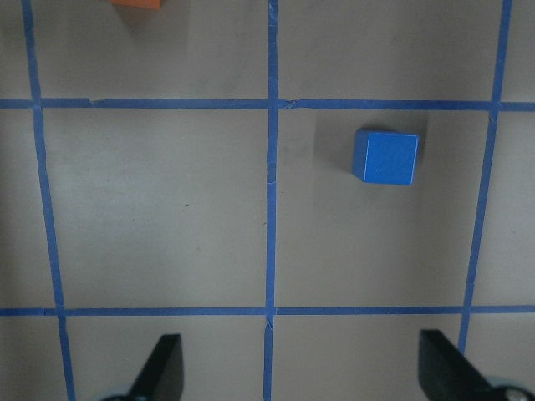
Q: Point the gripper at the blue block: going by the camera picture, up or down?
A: Up
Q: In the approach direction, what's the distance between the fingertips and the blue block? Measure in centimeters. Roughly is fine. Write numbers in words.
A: Twenty-three centimetres
